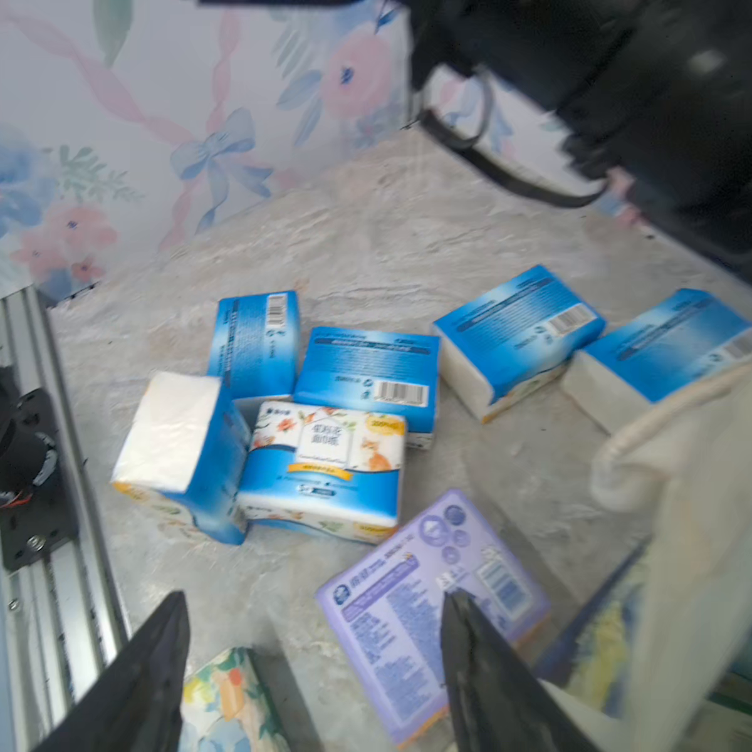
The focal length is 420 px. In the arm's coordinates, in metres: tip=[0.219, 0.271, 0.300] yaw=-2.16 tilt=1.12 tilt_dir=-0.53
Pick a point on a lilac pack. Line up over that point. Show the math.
Lilac pack: at (427, 605)
Going straight down, the gripper lands at: (365, 686)
Gap right in the picture: about 0.045 m
Gap up in the picture: about 0.044 m
Picture right, in the arm's axes = (cos(yaw), sin(yaw)) = (cos(-2.16), sin(-2.16)) = (-0.556, -0.831)
Picture up, in the arm's axes = (-sin(yaw), cos(yaw)) = (0.831, -0.556)
Move = gap right * picture right + gap up * picture up = 0.045 * (-0.556, -0.831) + 0.044 * (0.831, -0.556) = (0.012, -0.062) m
Goal = tip + move = (0.219, 0.271) + (0.012, -0.062) = (0.231, 0.209) m
Length of the move = sqrt(0.012^2 + (-0.062)^2) = 0.063 m
Lined up to begin with (within 0.02 m)? 0.063 >= 0.02, so no
